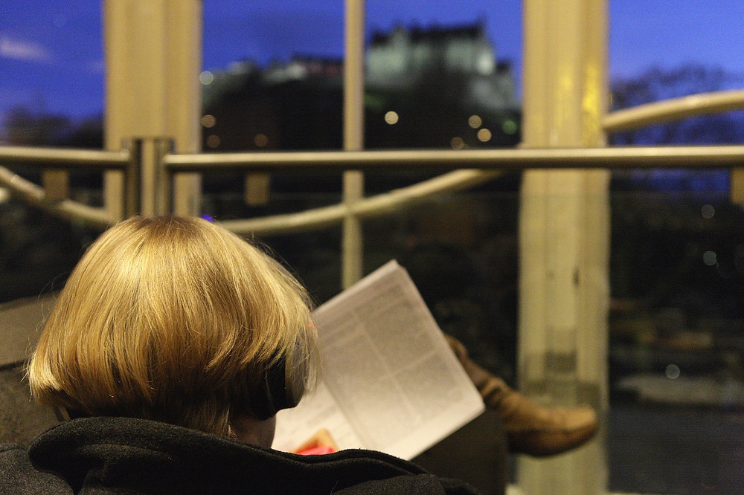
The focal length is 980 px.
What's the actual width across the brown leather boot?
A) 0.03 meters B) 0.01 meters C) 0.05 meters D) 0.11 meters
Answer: D
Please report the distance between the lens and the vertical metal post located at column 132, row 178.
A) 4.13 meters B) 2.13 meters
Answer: B
